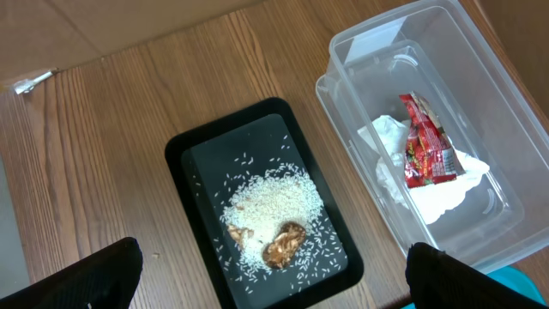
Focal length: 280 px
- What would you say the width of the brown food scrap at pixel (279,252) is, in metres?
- about 0.034 metres
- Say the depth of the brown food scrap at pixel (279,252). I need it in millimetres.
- about 380 millimetres
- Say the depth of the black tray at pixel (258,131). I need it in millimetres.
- about 423 millimetres
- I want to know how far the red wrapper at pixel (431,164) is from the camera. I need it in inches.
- about 14.2 inches
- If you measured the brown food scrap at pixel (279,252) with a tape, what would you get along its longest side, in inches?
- about 2.7 inches
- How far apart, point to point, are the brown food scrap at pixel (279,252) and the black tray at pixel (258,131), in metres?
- about 0.177 metres
